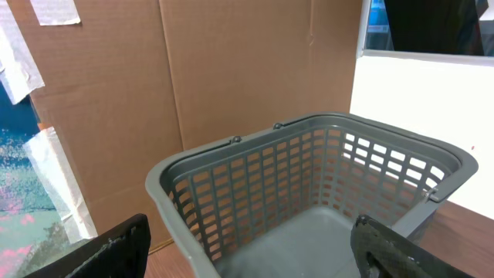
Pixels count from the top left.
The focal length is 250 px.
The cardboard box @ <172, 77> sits 42.2 cm from the gripper's fingertips.
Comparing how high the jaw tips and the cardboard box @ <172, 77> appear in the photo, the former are lower.
